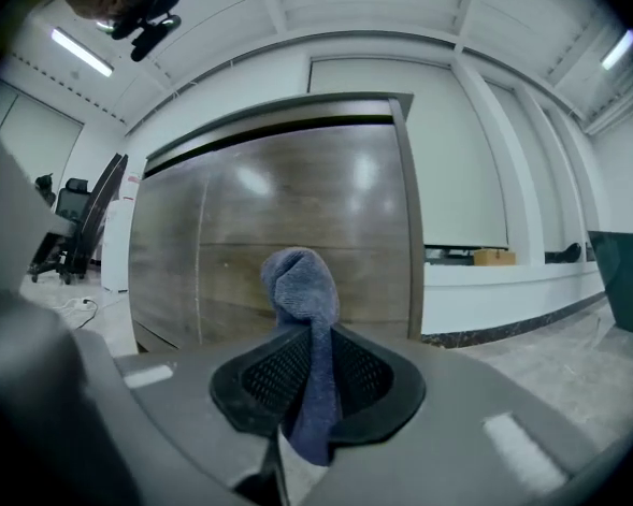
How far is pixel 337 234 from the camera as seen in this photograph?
0.23m

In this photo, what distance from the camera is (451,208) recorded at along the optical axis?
82.0 cm

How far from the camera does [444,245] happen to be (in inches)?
32.93

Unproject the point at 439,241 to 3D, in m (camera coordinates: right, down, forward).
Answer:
(0.751, -0.067, 0.841)

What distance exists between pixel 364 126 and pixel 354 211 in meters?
0.16

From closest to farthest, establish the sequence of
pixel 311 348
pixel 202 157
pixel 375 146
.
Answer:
pixel 311 348 → pixel 375 146 → pixel 202 157

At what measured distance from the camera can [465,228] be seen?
2.606 feet

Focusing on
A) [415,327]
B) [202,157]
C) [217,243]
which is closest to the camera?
[415,327]

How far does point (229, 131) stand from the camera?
0.928 ft

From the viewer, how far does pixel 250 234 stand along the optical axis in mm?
256

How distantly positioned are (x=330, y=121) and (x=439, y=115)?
140.0 cm

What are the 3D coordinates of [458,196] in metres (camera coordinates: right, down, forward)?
(0.929, -0.367, 0.807)

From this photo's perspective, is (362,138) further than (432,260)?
No

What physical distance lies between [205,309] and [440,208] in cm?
120.7

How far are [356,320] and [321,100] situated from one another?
1.277 feet

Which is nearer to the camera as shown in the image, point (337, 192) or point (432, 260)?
point (337, 192)

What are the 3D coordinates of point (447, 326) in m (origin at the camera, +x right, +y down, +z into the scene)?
(0.685, 0.396, 0.668)

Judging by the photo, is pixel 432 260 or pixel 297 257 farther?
pixel 432 260

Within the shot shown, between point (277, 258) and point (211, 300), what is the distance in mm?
250

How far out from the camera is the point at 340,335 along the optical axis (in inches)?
3.76

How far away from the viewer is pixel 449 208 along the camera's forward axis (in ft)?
2.70

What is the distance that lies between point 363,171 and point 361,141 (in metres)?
0.06

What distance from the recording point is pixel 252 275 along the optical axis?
0.829ft
